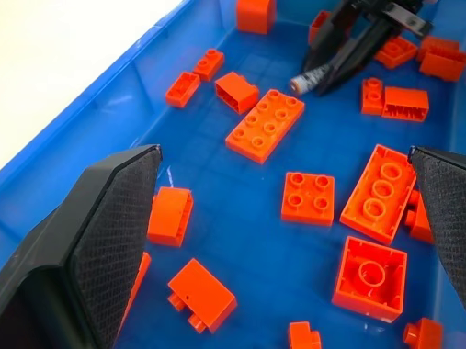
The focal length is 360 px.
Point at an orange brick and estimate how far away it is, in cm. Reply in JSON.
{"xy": [264, 128], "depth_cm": 24.3}
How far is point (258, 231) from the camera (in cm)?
20.8
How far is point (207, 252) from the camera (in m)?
0.202
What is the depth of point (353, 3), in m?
0.252
